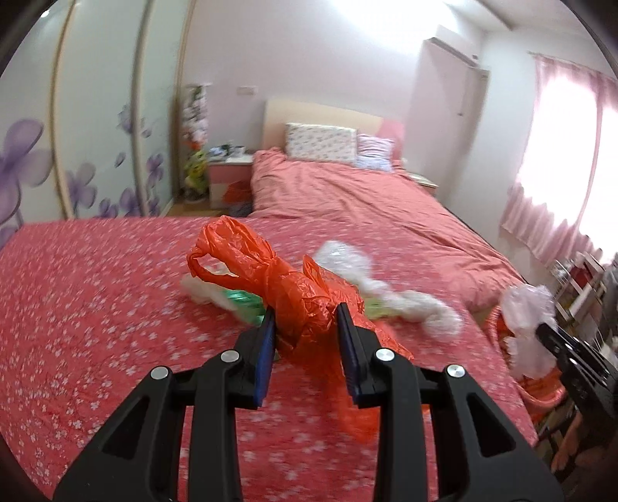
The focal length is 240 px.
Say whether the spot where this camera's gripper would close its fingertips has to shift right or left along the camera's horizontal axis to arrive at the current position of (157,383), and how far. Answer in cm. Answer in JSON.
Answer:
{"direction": "left", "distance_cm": 4.7}

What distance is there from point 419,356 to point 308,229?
33.4cm

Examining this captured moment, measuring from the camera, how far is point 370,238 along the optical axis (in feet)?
1.68

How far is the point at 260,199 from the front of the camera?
1345 millimetres

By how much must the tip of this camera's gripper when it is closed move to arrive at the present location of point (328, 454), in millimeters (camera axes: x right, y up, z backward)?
(20, -155, -33)

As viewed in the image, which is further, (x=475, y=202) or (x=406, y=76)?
(x=475, y=202)

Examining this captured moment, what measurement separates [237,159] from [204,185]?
0.44m

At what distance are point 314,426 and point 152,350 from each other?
0.652 feet

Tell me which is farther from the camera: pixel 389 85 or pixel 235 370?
pixel 389 85

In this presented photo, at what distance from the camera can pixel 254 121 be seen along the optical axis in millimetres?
2045

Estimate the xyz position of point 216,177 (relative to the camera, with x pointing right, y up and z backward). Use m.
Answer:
(-0.821, 0.672, -1.949)

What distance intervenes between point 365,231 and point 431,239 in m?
0.84

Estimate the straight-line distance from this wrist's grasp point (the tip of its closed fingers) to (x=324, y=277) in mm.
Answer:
25

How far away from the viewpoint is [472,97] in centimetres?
210.2

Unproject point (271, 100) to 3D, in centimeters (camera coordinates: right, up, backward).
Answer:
(-34.6, 143.8, -190.8)

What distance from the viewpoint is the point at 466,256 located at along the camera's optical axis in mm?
1041

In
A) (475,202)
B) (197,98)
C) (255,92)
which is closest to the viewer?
(197,98)

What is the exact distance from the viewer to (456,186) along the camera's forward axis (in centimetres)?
278.9

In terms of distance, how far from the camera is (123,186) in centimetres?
116.2

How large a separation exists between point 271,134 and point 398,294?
215.8cm

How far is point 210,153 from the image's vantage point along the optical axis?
6.235 ft

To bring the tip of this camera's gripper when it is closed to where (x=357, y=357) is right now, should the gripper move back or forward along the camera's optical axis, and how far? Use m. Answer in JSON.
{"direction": "back", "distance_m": 0.056}

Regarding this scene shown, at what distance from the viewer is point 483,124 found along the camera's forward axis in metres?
2.13

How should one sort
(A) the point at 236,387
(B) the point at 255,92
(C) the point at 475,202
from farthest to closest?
(C) the point at 475,202, (B) the point at 255,92, (A) the point at 236,387

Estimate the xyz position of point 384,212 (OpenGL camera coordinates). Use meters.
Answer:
(0.455, 0.240, -1.358)

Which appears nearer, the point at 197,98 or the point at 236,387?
the point at 236,387

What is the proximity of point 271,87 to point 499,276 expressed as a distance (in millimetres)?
2373
